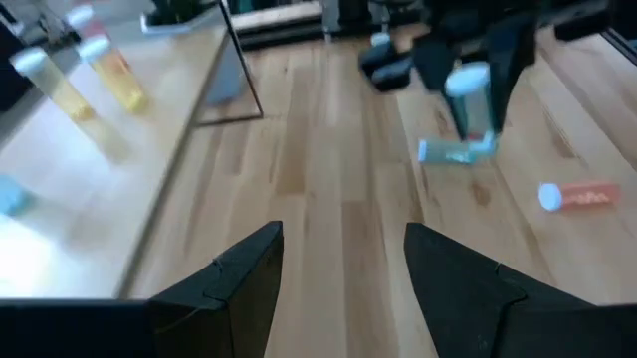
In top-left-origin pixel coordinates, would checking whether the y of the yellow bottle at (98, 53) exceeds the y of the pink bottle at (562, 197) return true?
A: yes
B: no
B

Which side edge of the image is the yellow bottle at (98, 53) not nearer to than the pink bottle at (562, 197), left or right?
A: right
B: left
A

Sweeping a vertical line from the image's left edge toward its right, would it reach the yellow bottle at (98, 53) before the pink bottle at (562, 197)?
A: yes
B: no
A

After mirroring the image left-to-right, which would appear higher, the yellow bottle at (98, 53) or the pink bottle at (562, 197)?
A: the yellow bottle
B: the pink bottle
A

